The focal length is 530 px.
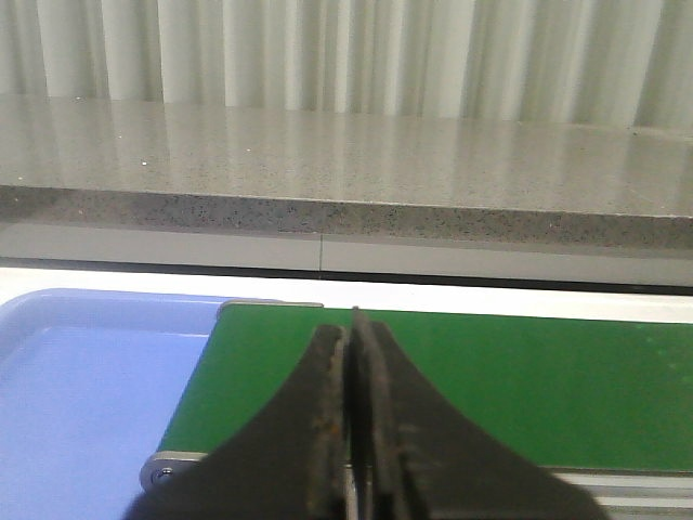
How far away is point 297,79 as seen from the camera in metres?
1.035

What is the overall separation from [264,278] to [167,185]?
147 millimetres

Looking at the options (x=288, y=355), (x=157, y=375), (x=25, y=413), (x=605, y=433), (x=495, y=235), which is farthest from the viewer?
(x=495, y=235)

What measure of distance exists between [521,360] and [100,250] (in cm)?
46.3

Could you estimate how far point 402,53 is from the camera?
101.8 centimetres

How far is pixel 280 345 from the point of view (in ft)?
1.171

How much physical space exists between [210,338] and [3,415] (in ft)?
0.516

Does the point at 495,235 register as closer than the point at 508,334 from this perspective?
No

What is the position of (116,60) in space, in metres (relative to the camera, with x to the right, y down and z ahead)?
(-0.445, -0.338, 1.031)

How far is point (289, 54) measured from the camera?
40.09 inches

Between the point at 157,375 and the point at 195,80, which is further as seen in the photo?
the point at 195,80

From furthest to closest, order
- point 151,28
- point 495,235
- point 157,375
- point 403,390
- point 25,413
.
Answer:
point 151,28, point 495,235, point 157,375, point 25,413, point 403,390

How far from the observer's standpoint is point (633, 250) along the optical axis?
581 mm

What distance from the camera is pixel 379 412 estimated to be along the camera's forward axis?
0.085 meters

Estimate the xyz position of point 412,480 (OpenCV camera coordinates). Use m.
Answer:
(0.007, 0.028, 0.062)

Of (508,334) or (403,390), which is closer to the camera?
(403,390)

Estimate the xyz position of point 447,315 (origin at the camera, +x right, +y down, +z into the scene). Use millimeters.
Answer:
(75, 60, 397)

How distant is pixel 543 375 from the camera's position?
0.338 metres

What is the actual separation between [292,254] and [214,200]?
0.102 m

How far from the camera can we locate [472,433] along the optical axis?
0.074 m

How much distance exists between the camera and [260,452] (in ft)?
0.224

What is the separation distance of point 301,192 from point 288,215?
32 millimetres
